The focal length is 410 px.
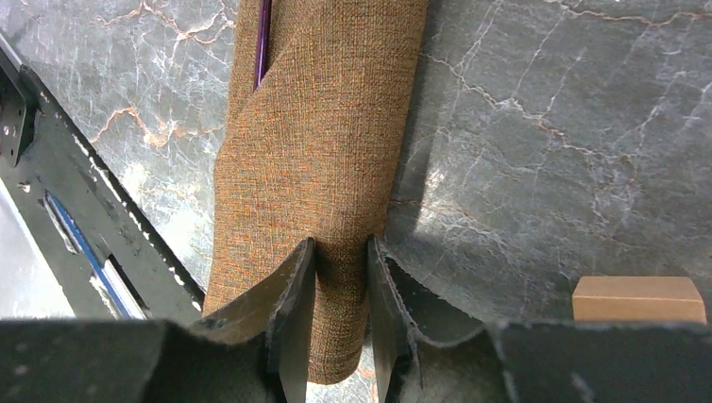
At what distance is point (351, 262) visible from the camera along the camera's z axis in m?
0.144

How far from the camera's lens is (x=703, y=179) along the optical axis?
0.348ft

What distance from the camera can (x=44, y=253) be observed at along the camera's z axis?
0.334 meters

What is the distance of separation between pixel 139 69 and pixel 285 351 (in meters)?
0.241

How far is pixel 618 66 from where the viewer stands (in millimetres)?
115

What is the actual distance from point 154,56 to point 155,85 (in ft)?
0.056

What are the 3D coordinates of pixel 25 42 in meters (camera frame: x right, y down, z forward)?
(-0.292, -0.140, 0.351)

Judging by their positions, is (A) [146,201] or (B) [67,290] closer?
(A) [146,201]

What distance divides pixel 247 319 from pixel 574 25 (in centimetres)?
12.0

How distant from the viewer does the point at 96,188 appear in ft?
0.943

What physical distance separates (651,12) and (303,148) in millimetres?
108

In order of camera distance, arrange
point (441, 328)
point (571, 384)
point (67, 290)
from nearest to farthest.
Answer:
point (571, 384)
point (441, 328)
point (67, 290)

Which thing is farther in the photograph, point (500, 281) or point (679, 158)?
point (500, 281)

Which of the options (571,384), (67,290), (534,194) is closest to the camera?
(571,384)

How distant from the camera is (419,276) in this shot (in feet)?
0.495

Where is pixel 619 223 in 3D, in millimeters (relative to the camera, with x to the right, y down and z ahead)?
(74, 6, 116)

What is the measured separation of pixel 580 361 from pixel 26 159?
17.52 inches

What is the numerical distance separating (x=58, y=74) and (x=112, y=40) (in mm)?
90

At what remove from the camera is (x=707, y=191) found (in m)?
0.106

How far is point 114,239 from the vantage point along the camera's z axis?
10.83 inches

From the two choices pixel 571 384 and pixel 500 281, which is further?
pixel 500 281

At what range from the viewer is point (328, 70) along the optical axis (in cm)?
13.6

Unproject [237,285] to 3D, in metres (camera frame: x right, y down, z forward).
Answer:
(-0.049, 0.035, 0.168)
